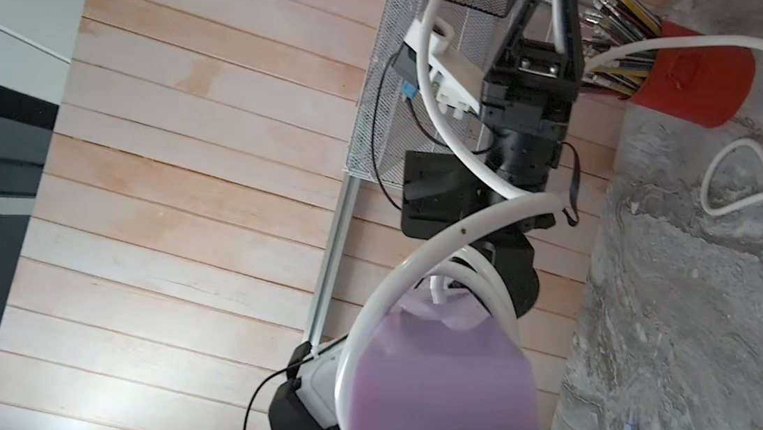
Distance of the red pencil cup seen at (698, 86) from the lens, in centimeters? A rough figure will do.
Depth: 52 cm.
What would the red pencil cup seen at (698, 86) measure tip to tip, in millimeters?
My estimate is 111 mm.
